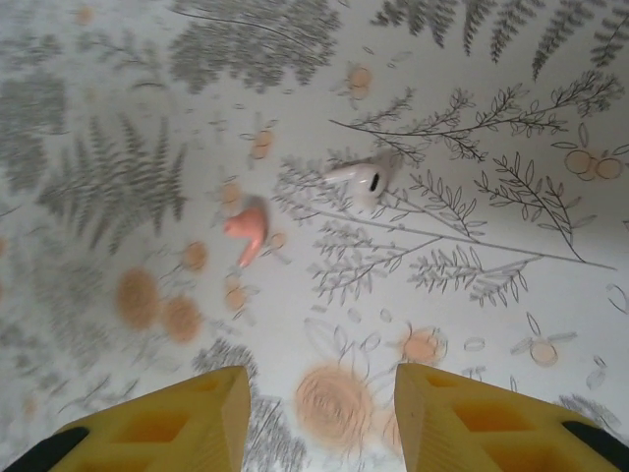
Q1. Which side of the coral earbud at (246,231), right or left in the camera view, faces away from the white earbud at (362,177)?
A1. left

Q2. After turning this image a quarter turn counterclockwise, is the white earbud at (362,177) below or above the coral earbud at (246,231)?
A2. above

